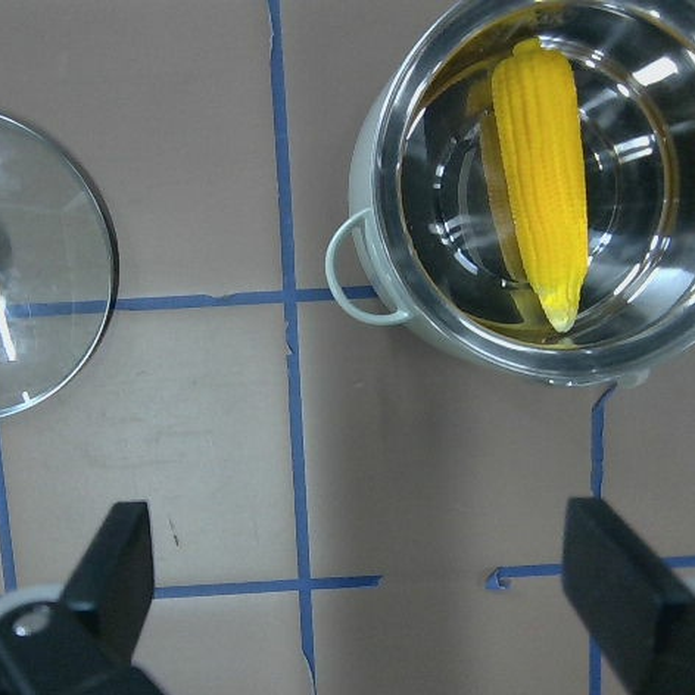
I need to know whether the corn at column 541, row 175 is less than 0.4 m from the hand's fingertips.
Yep.
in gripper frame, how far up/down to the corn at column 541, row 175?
0.090 m up.
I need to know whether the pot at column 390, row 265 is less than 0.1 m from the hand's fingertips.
Nope.
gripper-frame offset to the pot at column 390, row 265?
0.031 m right, 0.038 m up, 0.245 m forward.
